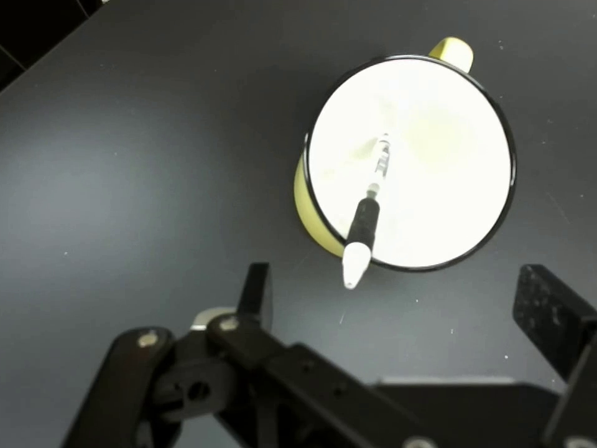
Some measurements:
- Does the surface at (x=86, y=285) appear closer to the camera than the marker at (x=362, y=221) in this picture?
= no
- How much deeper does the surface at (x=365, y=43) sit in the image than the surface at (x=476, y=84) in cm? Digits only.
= 8.9
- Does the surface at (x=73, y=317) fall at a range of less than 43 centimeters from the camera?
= yes
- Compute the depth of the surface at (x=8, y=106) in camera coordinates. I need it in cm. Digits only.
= 26.0
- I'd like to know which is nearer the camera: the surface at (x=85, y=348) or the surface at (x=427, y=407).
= surface at (x=427, y=407)
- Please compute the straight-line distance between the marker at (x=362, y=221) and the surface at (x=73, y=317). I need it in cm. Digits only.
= 17.3
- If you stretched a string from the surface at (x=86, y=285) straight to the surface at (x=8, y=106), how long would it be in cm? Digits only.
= 10.9
